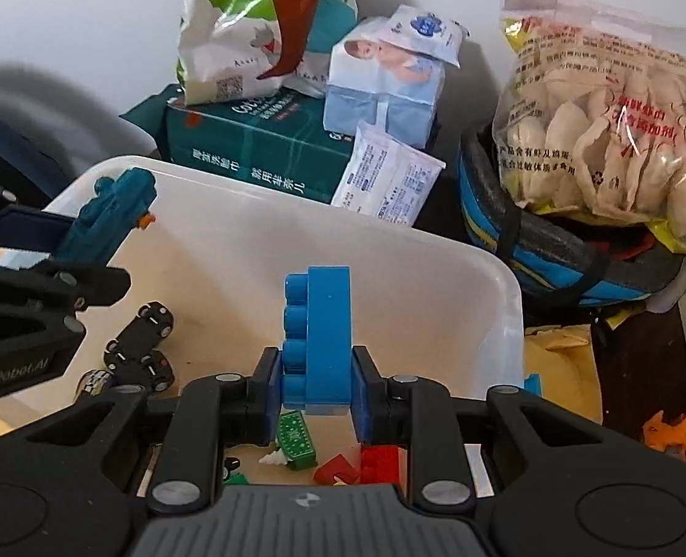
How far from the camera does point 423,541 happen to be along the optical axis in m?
0.049

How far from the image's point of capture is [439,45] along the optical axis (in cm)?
37.6

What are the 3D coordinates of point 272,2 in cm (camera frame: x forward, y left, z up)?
(36.2, 6.2, 25.1)

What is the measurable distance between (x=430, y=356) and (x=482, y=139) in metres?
0.237

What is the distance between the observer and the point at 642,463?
5.9 cm

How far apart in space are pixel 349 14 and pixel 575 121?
0.237 m

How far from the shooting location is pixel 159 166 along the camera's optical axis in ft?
0.868

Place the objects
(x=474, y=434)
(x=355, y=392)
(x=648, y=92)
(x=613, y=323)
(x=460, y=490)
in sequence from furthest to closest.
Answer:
1. (x=613, y=323)
2. (x=648, y=92)
3. (x=355, y=392)
4. (x=474, y=434)
5. (x=460, y=490)

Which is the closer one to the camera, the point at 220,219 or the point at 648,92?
the point at 220,219

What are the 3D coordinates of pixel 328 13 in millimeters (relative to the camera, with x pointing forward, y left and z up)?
(385, 10, 250)

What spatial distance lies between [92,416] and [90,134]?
0.875 meters

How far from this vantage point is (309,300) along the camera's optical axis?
0.134 metres

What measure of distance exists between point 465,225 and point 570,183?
0.377 ft

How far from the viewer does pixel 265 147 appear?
0.420 meters

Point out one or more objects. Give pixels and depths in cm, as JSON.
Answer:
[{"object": "blue brick", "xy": [318, 337], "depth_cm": 12.9}, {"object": "black car", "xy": [142, 344], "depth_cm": 31.3}]

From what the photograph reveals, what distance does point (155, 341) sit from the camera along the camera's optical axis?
31.6cm

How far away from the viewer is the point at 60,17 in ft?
1.941

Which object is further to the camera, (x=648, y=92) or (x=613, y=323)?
(x=613, y=323)
